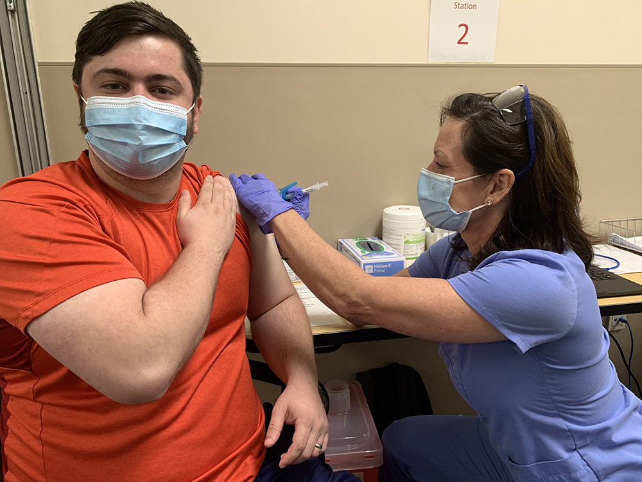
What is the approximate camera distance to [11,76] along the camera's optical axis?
5.46 feet

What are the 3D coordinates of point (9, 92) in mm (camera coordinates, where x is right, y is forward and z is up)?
(-1125, 1664, 538)

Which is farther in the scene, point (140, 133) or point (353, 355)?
point (353, 355)

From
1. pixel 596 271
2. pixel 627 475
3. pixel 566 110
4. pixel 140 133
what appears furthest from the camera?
pixel 566 110

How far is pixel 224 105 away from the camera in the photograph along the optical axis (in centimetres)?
188

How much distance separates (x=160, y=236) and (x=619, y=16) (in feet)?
7.36

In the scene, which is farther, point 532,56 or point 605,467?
point 532,56

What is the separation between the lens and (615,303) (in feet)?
5.01

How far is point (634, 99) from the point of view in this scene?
220 cm

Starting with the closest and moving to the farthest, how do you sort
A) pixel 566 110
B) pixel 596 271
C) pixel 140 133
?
pixel 140 133, pixel 596 271, pixel 566 110

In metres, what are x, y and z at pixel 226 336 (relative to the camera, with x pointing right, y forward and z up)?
(-0.23, 1.12, -0.23)

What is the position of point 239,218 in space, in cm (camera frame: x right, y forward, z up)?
(-22, 126, 6)

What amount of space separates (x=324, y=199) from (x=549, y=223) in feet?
3.51

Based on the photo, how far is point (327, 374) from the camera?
7.45ft

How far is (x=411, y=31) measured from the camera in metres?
1.94

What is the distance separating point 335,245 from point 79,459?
1412 mm

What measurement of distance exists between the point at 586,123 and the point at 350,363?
1.61 meters

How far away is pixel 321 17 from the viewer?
1.86 metres

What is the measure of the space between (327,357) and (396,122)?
1.15 meters

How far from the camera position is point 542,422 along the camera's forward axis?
3.71ft

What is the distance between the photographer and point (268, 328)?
134cm

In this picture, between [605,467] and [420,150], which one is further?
[420,150]

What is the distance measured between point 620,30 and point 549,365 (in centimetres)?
181
